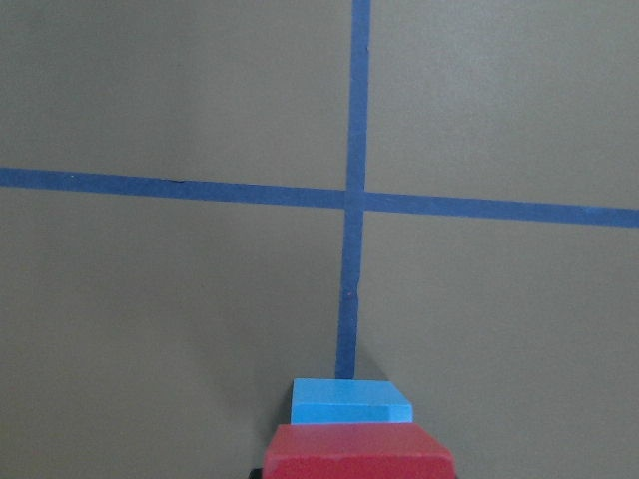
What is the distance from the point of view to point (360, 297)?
23.8 centimetres

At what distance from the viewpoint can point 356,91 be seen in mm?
247

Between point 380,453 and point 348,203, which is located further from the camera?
point 348,203

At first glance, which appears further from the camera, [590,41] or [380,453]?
[590,41]

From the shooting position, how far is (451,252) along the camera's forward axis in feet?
0.790

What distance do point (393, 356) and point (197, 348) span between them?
3.92 inches

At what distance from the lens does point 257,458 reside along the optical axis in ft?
0.753

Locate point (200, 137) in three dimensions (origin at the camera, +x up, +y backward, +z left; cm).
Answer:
(5.5, -24.3, 6.2)

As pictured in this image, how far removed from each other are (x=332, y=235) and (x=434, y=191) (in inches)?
2.30

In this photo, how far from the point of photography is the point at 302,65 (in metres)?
0.247

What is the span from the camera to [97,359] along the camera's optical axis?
0.232 m

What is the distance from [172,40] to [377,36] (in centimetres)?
11.0

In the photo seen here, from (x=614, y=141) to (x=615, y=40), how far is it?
0.057 m

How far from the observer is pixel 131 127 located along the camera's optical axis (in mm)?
243

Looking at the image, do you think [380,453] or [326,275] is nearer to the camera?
[380,453]

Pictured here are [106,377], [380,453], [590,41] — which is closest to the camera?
[380,453]

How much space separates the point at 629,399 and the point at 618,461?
0.104ft

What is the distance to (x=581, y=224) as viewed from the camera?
0.800ft

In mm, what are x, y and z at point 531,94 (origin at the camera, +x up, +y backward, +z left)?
(79, -249, -114)

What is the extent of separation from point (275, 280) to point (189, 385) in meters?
0.067

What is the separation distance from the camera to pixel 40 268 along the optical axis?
0.771ft

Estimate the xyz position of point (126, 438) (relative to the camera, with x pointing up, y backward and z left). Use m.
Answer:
(-0.098, -0.229, 0.096)

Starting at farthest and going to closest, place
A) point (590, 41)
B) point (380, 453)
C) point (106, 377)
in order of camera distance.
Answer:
point (590, 41) → point (106, 377) → point (380, 453)
